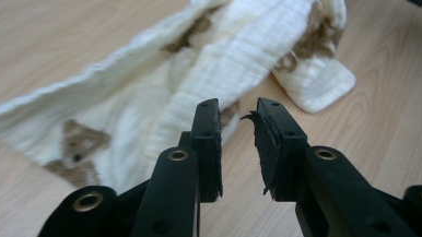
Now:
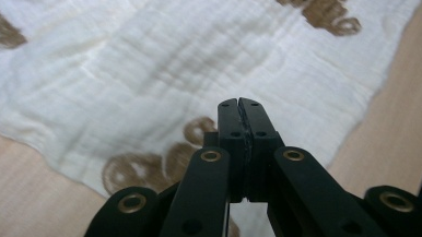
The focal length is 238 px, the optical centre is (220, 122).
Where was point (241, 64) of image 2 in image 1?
hidden
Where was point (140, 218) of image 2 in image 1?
on the gripper
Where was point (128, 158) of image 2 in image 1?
out of view
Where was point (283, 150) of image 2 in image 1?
on the gripper
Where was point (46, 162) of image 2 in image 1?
out of view
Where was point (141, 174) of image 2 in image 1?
out of view
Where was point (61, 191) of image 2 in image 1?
out of view
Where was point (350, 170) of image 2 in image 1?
out of view
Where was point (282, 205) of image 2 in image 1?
on the gripper
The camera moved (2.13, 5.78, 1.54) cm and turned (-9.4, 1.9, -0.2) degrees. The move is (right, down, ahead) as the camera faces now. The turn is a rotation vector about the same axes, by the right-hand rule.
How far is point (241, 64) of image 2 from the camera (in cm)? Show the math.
In image 1: hidden, so can't triangulate
Estimated depth ≈ 15.7 cm
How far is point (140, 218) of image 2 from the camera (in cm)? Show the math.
In image 1: it moves with the camera, so can't triangulate
Estimated depth ≈ 5.5 cm
